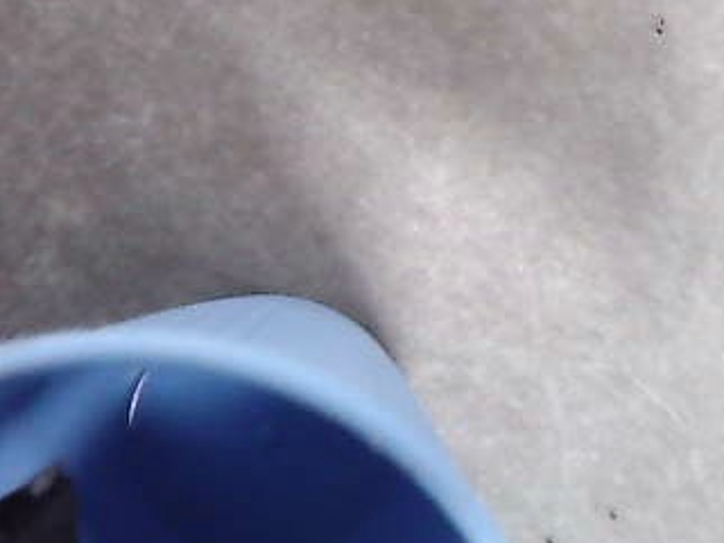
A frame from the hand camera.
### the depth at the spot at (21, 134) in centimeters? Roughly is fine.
20 cm

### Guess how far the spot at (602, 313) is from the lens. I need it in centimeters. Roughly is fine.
20 cm

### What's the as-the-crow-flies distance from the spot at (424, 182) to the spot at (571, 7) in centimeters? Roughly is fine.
4 cm

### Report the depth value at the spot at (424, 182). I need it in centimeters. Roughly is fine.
20 cm

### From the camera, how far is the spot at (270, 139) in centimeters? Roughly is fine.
20 cm

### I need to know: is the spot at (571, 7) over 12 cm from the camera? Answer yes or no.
yes

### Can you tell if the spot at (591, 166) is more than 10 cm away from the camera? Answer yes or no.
yes

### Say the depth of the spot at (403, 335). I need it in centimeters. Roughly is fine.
21 cm

